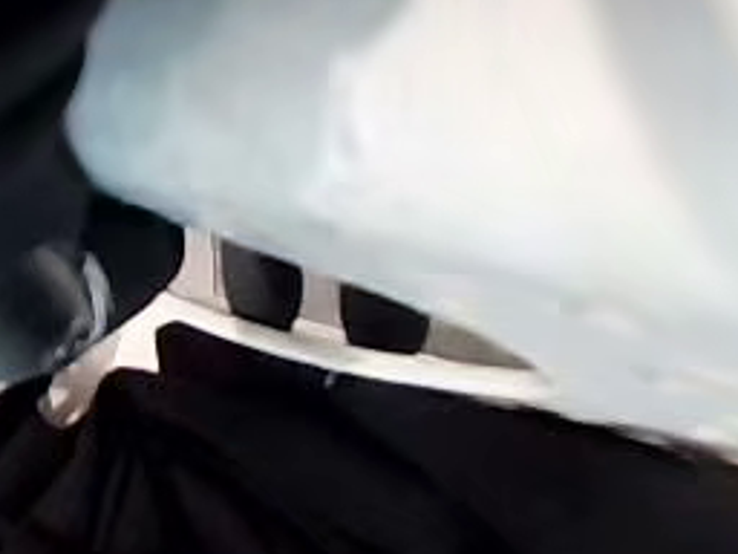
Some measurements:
[request] Work out how far point [353, 70] is from the camera's viewpoint.
[reply] 2.4 in
[request] Distance from point [511, 408] to point [361, 88]?
[reply] 3.6 in
[request] depth from camera for point [122, 243]
[reply] 3.4 in
[request] how far away is point [511, 408] from the camera in this shot
[reply] 5.7 in
[request] i need the depth for point [108, 284]
[reply] 3.5 in
